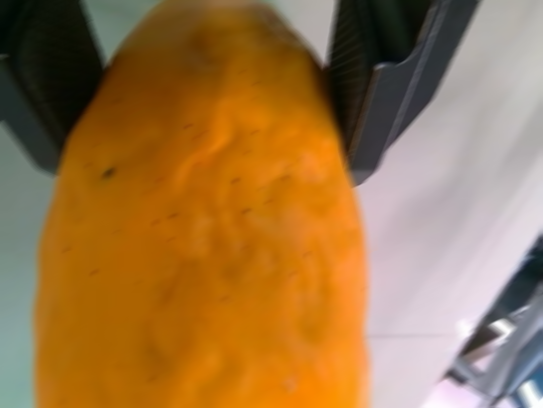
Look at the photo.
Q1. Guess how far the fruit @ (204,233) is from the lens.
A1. 5.4 cm

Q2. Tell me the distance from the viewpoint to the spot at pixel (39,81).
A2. 6.1 cm

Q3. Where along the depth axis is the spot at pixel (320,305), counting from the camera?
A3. 5.6 cm

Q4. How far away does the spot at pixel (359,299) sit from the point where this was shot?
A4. 6.2 cm

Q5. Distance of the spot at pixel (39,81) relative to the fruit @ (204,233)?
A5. 3.6 cm

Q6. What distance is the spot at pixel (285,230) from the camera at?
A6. 5.6 cm

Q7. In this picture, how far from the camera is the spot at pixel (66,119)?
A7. 6.8 cm

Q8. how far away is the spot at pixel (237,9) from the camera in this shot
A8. 7.2 cm

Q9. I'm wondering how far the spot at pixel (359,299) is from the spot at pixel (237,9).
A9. 5.5 cm

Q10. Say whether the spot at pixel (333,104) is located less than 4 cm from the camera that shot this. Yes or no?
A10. no

